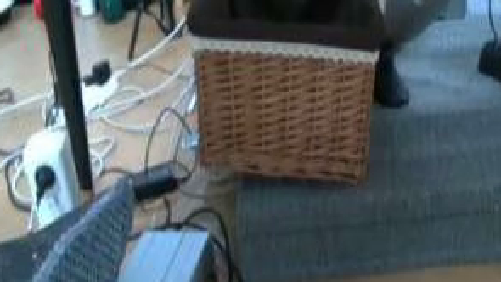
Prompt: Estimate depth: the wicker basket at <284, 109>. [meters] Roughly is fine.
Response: 0.93 meters

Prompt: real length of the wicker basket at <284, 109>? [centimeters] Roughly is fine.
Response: 29 centimeters

